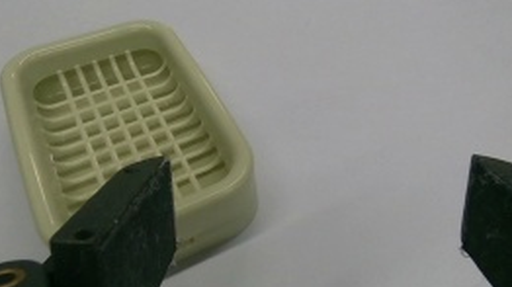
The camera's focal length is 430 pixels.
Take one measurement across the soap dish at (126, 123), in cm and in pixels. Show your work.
Real size ≈ 8.6 cm
Edge pixels: (23, 181), (237, 125)
Apparent size = √((237 − 23)² + (181 − 125)²) = 221 px
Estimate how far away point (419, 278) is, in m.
0.177
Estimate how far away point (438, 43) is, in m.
0.275
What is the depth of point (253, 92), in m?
0.240
